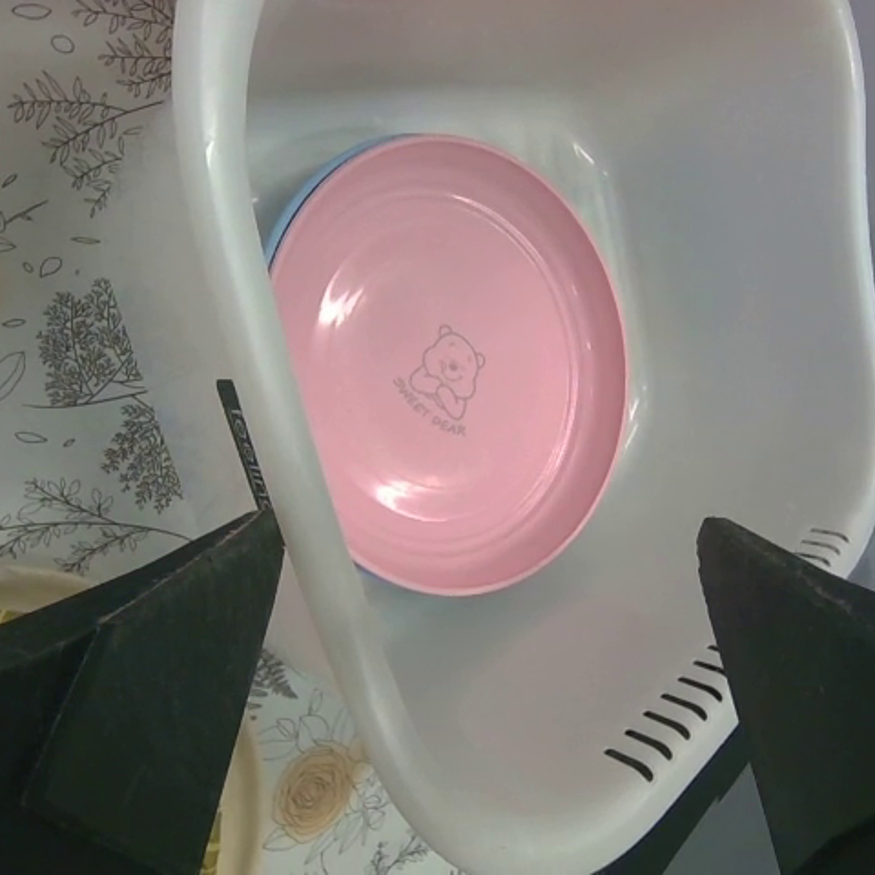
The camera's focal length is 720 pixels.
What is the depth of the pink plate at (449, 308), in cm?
31.6
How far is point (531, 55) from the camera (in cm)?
33.3
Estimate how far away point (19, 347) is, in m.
0.228
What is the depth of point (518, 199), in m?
0.338
